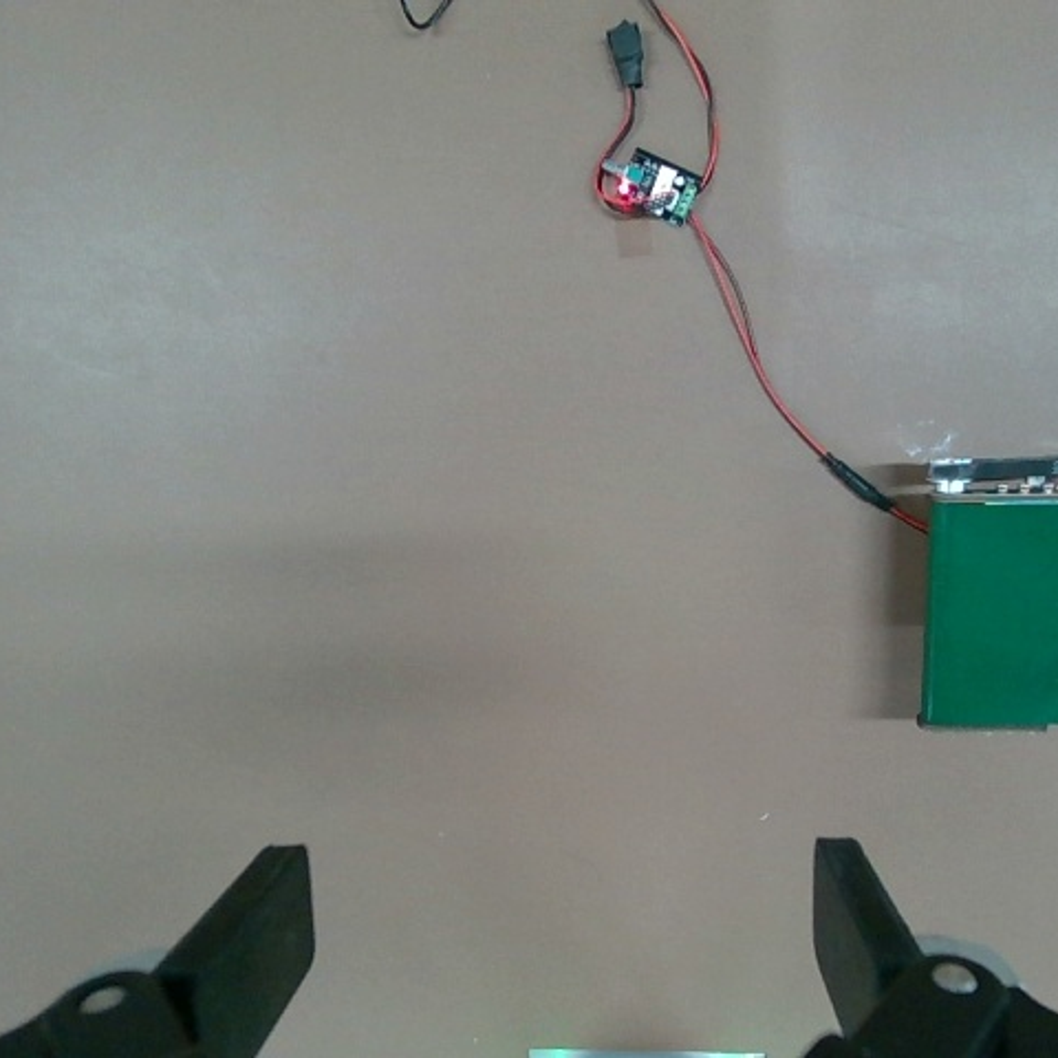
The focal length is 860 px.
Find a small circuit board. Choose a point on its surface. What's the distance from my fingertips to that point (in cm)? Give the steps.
Where the fingertips would meet: at (568, 861), depth ≈ 16.4 cm
Small circuit board: at (655, 186), depth ≈ 56.4 cm
Forward = object depth − fingertip depth = 56.4 − 16.4 = 40.0 cm
Right of the fingertips ≈ 3.3 cm
Down from the fingertips ≈ -29.6 cm
Straight-line distance = √(forward² + right² + down²) = √(40.0² + 3.3² + (-29.6)²) = 49.9 cm
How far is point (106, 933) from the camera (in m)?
0.693
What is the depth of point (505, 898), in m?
0.674
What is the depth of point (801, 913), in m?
0.667
